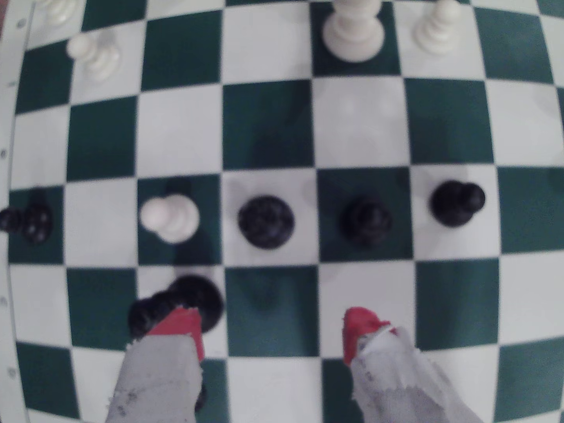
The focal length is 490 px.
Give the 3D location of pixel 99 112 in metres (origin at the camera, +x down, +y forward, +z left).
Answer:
(-0.045, 0.199, 0.082)

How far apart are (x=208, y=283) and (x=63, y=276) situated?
71mm

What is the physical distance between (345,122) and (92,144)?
11.0cm

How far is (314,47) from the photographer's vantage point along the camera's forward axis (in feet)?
0.628

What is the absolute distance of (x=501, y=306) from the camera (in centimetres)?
17.8

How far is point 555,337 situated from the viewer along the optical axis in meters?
0.174

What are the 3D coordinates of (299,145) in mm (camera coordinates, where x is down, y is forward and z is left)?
(-26, 190, -7)

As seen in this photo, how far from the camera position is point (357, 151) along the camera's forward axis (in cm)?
18.7

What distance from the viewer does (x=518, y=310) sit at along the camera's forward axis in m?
0.177

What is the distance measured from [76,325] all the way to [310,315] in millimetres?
104

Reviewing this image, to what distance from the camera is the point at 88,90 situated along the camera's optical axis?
20.0cm

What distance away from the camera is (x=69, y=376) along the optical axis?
0.631ft

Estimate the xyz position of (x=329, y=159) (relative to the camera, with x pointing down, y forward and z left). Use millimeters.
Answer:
(-20, 188, -18)

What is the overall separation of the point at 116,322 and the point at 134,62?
115 mm

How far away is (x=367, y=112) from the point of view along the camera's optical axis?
18.8 centimetres

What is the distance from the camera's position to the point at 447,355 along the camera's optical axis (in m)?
0.179

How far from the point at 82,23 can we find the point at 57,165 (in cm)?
7.3

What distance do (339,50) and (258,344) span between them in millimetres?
121
